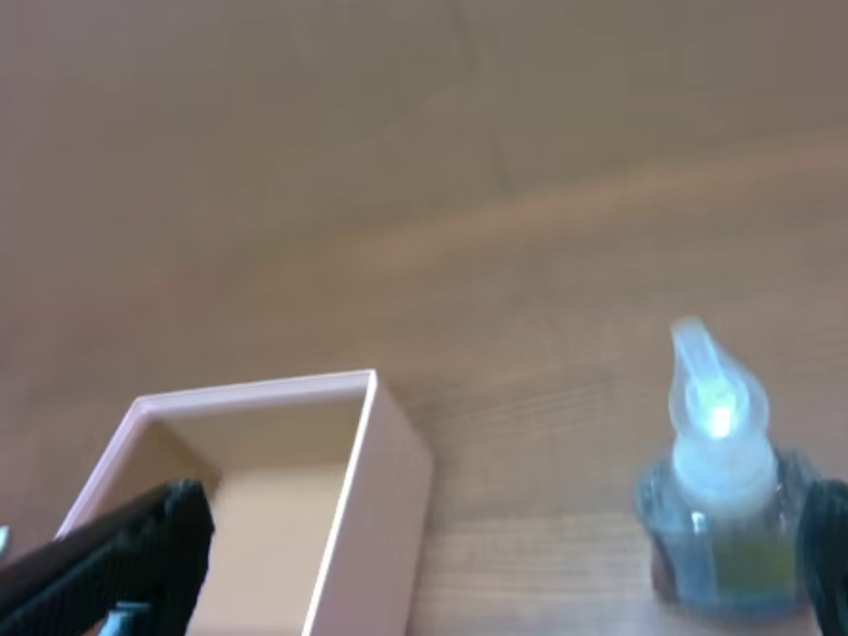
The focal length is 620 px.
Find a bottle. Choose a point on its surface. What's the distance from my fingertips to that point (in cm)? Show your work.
Where the fingertips would meet: pixel (493, 517), depth ≈ 9.5 cm
Bottle: pixel (722, 489), depth ≈ 24.9 cm
Forward = object depth − fingertip depth = 24.9 − 9.5 = 15.4 cm
Right of the fingertips ≈ 9.2 cm
Down from the fingertips ≈ 4.6 cm
Total distance = √(forward² + right² + down²) = √(15.4² + 9.2² + 4.6²) = 18.5 cm
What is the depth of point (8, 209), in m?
0.72
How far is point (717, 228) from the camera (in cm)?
52.9
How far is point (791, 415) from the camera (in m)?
0.39
